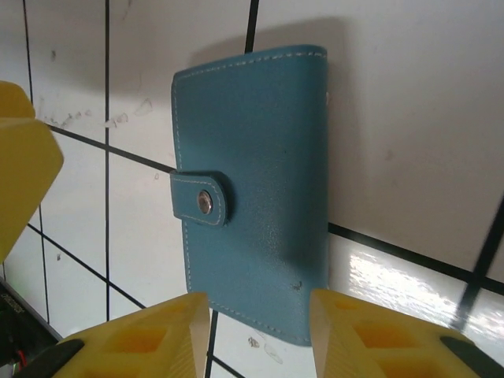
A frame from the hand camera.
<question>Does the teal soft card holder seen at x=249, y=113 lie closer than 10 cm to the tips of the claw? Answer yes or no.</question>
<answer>Yes.</answer>
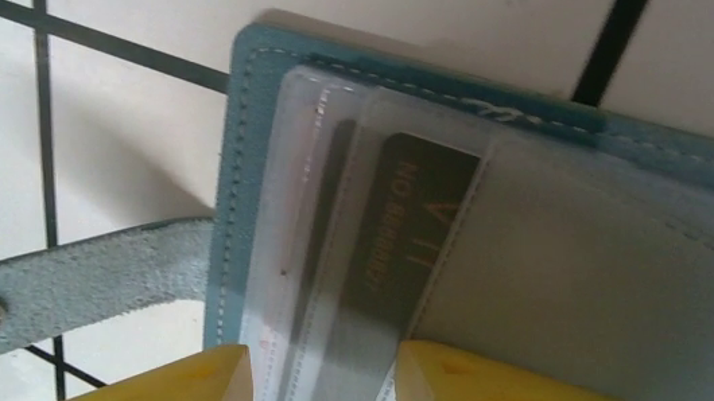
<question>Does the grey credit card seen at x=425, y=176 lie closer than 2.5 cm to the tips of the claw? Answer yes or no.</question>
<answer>No.</answer>
